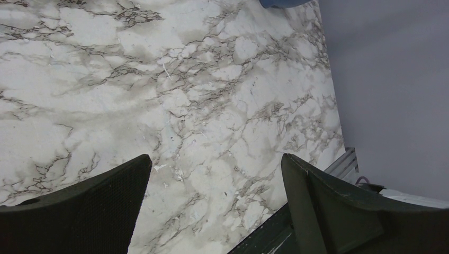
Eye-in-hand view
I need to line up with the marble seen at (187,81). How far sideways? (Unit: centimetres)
5.0 left
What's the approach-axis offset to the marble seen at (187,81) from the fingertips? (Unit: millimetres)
197
